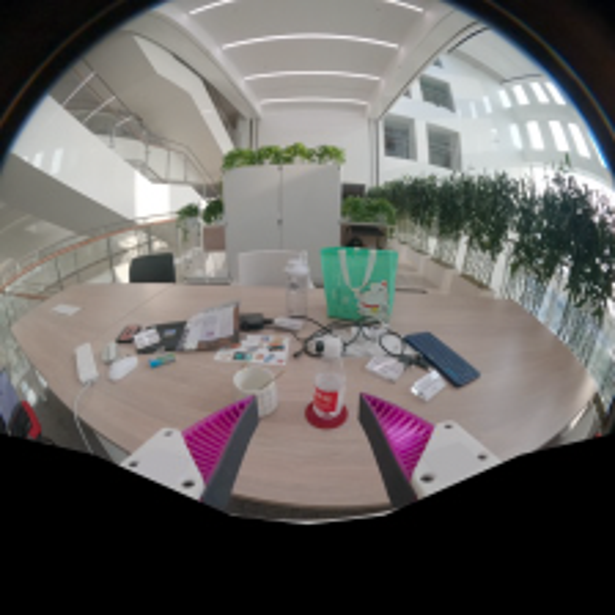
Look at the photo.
Determine the distance from the surface at (x=212, y=124) to the laptop located at (x=201, y=328). Give it in m. Use a full sentence.
Answer: Measured in 3D, the distance from the surface at (x=212, y=124) to the laptop located at (x=201, y=328) is 6.34 m.
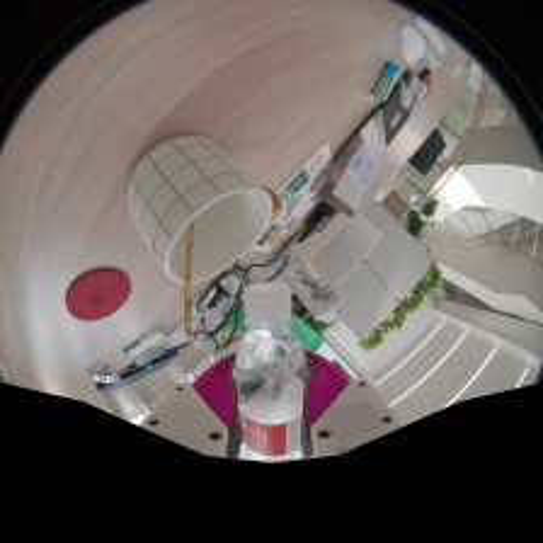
Determine the distance from the surface at (x=389, y=158) to the white ribbed cup located at (x=190, y=195). Give it in m. Use a full sentence.
Answer: Measured in 3D, the distance from the surface at (x=389, y=158) to the white ribbed cup located at (x=190, y=195) is 0.65 m.
